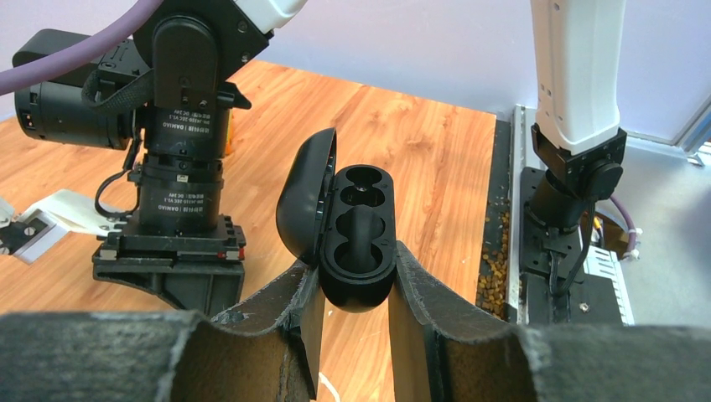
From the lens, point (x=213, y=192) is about 0.274 meters away.
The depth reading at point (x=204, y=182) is 0.264 meters.
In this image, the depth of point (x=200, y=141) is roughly 0.252 meters.
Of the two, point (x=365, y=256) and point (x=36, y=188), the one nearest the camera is point (x=365, y=256).
